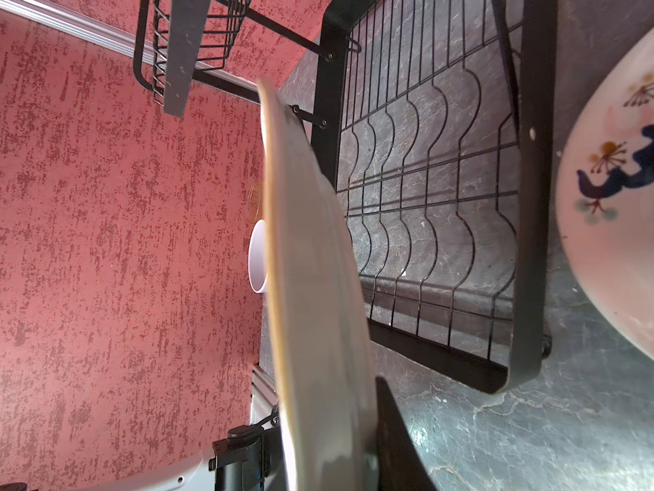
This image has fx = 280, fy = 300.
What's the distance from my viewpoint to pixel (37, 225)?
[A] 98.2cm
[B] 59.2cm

B

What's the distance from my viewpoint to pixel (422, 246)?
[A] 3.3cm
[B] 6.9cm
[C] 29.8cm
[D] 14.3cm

C

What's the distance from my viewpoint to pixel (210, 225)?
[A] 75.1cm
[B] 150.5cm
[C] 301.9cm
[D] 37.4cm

A

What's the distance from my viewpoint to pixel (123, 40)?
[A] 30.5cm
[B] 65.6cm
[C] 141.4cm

B

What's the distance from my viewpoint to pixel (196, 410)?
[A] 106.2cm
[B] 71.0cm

B

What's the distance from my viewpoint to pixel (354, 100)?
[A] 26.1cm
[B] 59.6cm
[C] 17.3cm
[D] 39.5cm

D

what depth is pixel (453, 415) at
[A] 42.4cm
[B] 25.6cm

B

